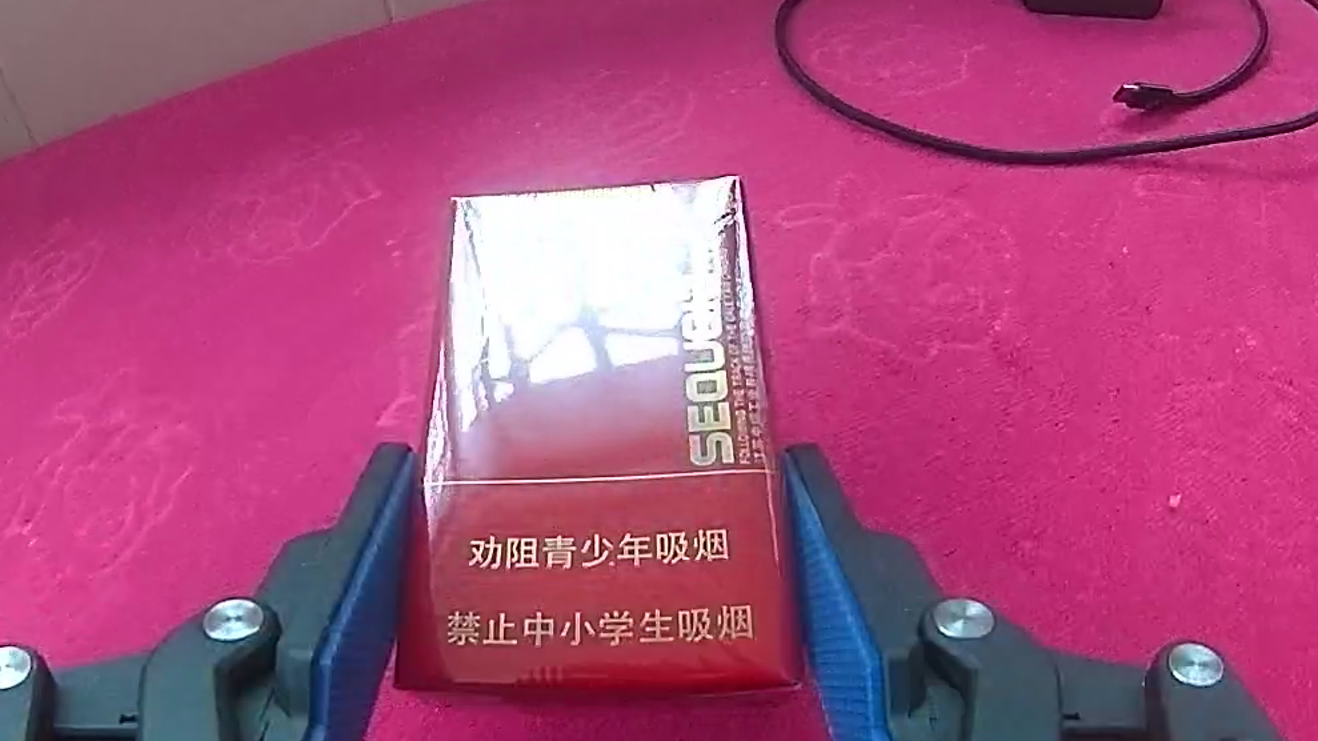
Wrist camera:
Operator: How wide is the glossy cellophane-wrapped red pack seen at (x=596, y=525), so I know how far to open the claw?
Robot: Something like 4.8 cm.
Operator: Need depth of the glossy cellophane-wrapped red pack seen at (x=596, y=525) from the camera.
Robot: I'd estimate 10.3 cm.
